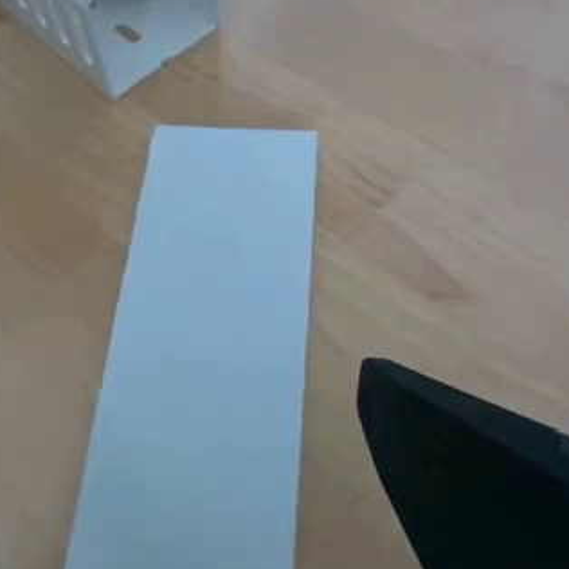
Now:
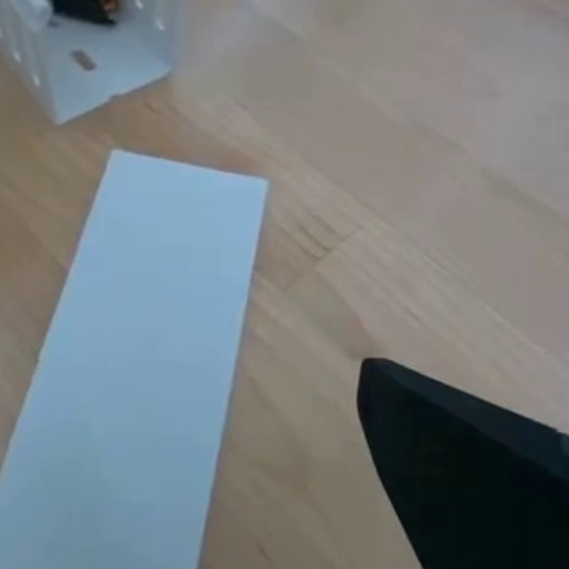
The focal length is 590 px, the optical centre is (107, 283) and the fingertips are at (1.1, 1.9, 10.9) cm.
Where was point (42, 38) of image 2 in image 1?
[89, 14]
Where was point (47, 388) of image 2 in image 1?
[117, 389]
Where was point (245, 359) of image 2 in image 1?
[318, 315]
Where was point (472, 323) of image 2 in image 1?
[563, 249]
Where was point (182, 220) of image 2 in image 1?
[236, 185]
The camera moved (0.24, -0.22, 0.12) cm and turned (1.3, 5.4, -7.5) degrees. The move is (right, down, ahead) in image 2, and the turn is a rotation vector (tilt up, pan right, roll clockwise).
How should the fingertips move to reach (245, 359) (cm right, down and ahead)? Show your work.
In image 1: (318, 315)
Lens distortion: small
Corrected for the turn = (318, 315) rotated by (-1.3, -5.4, 7.5) degrees = (251, 350)
Disparity in y = 350 - 359 = -9 px, too small to triangulate
Depth ≈ 16.9 cm
Right of the camera = (x - centre x) × depth / focal length = (245 - 107) × 16.9 / 590 = 4.0 cm
Down from the camera = (y - centre y) × depth / focal length = (359 - 283) × 16.9 / 590 = 2.2 cm
Offset = (right, down, depth) - fingertips = (4.0, 2.2, 16.9) - (1.1, 1.9, 10.9) = (2.9, 0.3, 6.0) cm
Would closing now pinch that exact spot? no
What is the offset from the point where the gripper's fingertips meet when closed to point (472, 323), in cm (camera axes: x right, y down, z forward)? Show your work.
In image 1: (563, 249)
Lens distortion: small
Corrected for the turn = (563, 249) rotated by (-1.3, -5.4, 7.5) degrees = (480, 317)
Disparity in x = 480 - 472 = 8 px, too small to triangulate
Depth ≈ 17.2 cm
Right of the camera ≈ 10.8 cm
Down from the camera ≈ 1.2 cm
Offset = (right, down, depth) - fingertips = (10.8, 1.2, 17.2) - (1.1, 1.9, 10.9) = (9.7, -0.7, 6.3) cm
Would closing now pinch that exact spot? no
